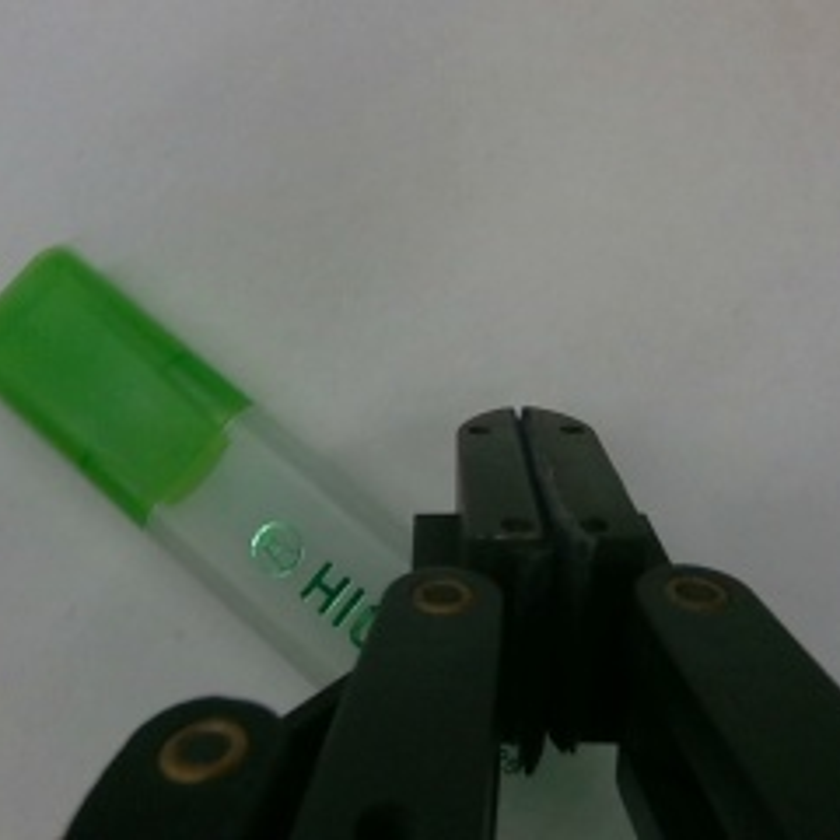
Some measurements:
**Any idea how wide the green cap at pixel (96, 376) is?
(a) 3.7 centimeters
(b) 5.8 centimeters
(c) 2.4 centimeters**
c

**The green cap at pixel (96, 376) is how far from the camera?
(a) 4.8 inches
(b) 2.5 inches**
a

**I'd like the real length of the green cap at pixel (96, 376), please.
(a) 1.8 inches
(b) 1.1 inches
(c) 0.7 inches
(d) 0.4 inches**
a

